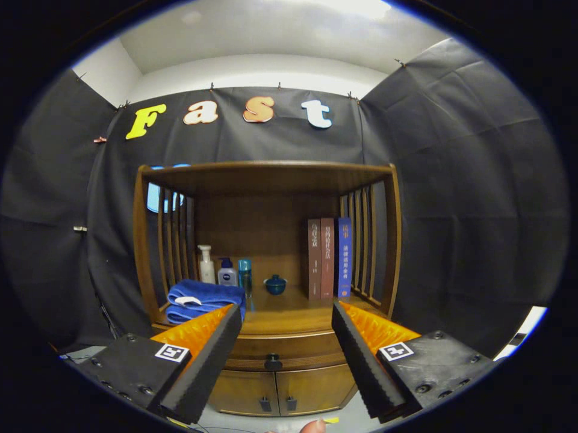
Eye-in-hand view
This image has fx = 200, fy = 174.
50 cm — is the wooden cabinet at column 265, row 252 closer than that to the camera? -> no
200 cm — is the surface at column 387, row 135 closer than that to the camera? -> yes
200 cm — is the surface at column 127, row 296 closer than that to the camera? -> yes
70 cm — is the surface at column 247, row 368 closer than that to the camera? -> yes
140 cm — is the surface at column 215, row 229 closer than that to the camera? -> yes
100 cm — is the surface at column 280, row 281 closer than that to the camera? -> yes
